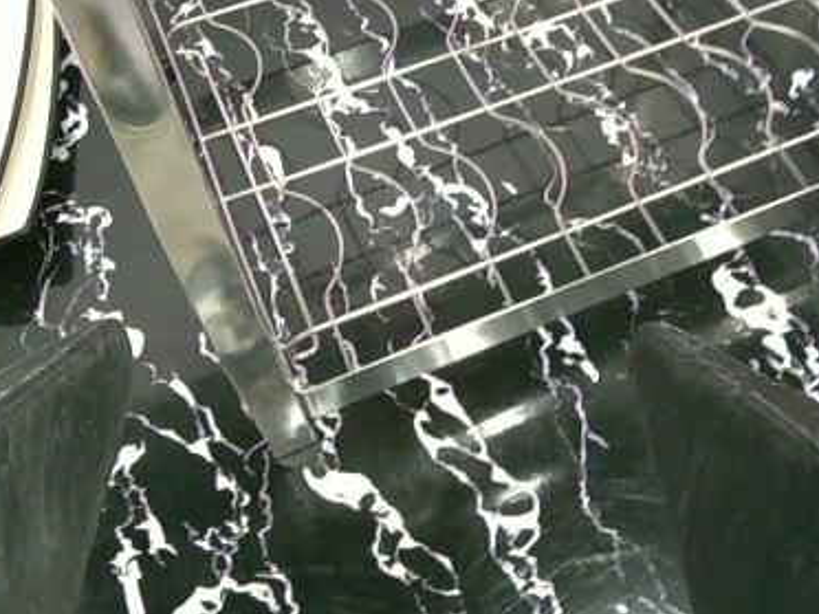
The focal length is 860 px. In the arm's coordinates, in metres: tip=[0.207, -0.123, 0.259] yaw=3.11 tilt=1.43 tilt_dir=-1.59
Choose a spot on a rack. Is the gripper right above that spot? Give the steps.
Rack: pixel (500, 82)
Spot straight below the gripper: (426, 597)
Offset right in the picture ≈ 0.045 m
Offset up in the picture ≈ 0.283 m
Picture right, in the arm's axes = (cos(yaw), sin(yaw)) = (cos(3.11), sin(3.11)) = (-1.000, 0.032)
Picture up, in the arm's axes = (-sin(yaw), cos(yaw)) = (-0.032, -1.000)
Move = offset right × picture right + offset up × picture up = 0.045 × (-1.000, 0.032) + 0.283 × (-0.032, -1.000) = (-0.054, -0.282) m
Target = tip + move = (0.207, -0.123) + (-0.054, -0.282) = (0.153, -0.405) m
Distance to move = √((-0.054)² + (-0.282)²) = 0.287 m
Lined up (within 0.02 m)? 0.287 ≥ 0.02, so no
